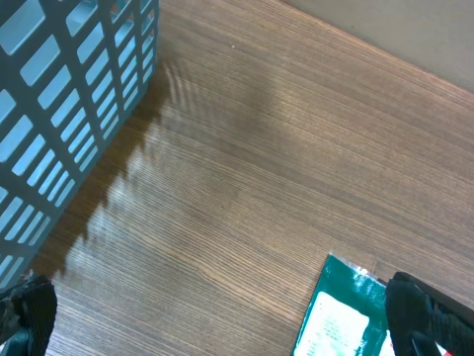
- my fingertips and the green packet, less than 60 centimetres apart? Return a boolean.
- True
